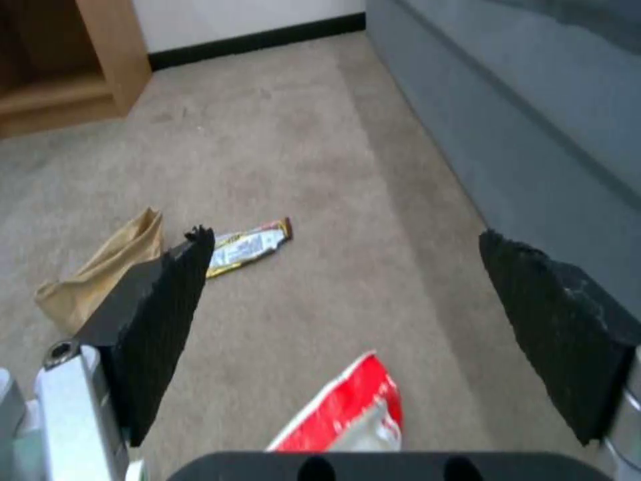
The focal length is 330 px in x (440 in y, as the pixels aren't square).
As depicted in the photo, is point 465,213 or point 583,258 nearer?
point 583,258

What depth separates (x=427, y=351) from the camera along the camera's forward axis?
1.295ft

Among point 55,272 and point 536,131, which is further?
point 55,272

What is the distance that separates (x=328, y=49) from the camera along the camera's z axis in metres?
1.163

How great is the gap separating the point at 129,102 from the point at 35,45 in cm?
39.8

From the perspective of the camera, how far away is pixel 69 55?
1114mm

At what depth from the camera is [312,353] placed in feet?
1.349

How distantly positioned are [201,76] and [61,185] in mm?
540

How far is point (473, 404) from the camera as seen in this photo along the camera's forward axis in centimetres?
35.0

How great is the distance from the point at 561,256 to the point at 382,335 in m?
0.210

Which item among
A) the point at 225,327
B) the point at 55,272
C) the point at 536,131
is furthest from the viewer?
the point at 55,272

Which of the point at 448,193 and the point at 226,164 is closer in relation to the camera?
the point at 448,193

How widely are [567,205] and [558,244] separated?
0.039 metres

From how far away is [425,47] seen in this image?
2.063ft

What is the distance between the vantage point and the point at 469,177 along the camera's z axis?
21.19 inches

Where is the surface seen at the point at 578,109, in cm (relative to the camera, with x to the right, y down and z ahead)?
(23.4, -9.0, 29.2)

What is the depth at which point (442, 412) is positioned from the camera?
1.145 feet

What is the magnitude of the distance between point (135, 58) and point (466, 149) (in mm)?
1091

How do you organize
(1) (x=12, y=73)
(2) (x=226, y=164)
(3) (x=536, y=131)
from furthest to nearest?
(1) (x=12, y=73)
(2) (x=226, y=164)
(3) (x=536, y=131)

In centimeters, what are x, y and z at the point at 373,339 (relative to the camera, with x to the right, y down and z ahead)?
(6.7, 9.3, 41.5)

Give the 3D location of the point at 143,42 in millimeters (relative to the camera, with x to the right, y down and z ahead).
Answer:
(-643, -544, 1169)

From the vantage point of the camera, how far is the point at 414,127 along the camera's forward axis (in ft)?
2.441

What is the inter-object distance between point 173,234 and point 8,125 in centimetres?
78.8
